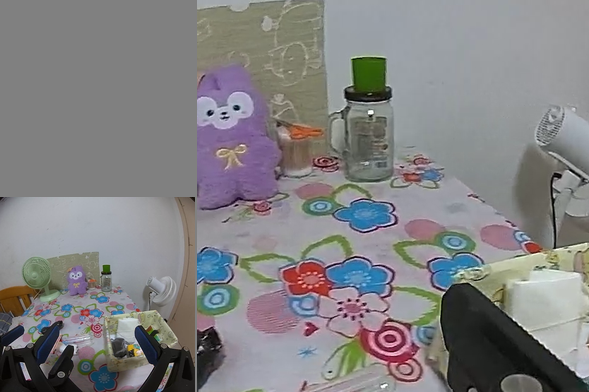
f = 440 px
the purple plush seen at (229, 140) vs pixel (584, 293), which is further away
Answer:
purple plush seen at (229, 140)
Checking: how far is the green lid seen at (368, 75) from my camera right now, in centimetres?
Answer:
62.2
In this picture, how far from the camera is pixel (565, 61), in centimetres?
Answer:
92.3
